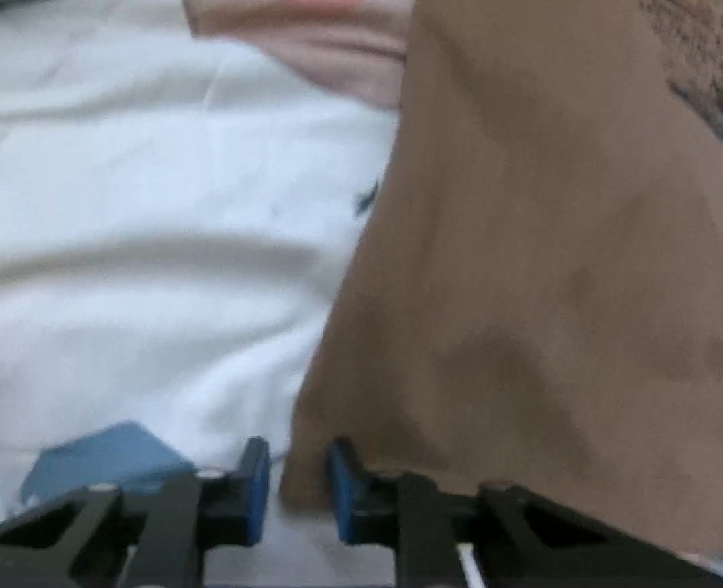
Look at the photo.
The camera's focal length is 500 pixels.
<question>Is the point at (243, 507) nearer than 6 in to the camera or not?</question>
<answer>yes</answer>
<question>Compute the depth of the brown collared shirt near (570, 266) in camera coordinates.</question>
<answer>approx. 7.6 in</answer>
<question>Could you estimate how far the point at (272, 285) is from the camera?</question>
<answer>approx. 6.1 in</answer>
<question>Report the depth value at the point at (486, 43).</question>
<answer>approx. 7.5 in</answer>
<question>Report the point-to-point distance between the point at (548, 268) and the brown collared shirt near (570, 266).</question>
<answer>approx. 0.5 in</answer>
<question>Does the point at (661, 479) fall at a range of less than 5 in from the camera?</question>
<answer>no</answer>
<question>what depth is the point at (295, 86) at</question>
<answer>approx. 6.4 in</answer>
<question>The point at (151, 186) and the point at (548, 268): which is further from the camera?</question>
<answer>the point at (548, 268)</answer>
